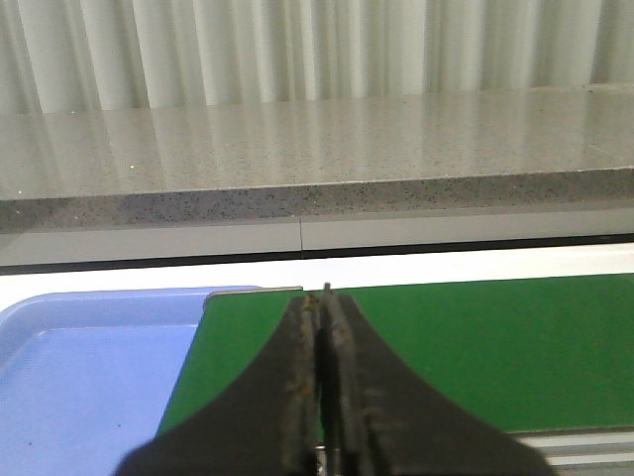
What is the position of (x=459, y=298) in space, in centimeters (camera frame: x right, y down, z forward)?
(10.3, 5.9, 35.7)

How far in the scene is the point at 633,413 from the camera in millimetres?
252

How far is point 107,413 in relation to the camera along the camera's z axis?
1.181ft

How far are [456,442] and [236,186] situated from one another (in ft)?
1.63

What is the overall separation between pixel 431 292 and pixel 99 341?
0.29 metres

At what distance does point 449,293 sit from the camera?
0.36 m

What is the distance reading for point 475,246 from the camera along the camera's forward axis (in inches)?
22.39

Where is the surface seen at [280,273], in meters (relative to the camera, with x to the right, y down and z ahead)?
(-0.040, 0.060, 0.537)

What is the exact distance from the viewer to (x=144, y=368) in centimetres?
40.2

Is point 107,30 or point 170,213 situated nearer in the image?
point 170,213

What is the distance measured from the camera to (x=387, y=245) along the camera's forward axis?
0.56m

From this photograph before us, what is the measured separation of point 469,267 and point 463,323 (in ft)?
0.69

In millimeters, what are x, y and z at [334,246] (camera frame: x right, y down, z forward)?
(19, 33, 565)

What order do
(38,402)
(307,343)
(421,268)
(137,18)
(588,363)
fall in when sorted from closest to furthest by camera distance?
(307,343) → (588,363) → (38,402) → (421,268) → (137,18)

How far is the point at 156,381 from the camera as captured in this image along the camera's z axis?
1.271ft

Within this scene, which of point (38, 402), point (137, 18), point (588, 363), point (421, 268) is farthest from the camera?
point (137, 18)

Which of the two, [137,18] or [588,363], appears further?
[137,18]

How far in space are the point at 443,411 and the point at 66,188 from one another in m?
0.57

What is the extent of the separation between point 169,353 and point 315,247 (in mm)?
209

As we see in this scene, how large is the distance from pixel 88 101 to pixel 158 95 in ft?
0.48

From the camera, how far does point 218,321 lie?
34.1 centimetres

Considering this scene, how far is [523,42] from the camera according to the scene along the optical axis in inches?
39.98
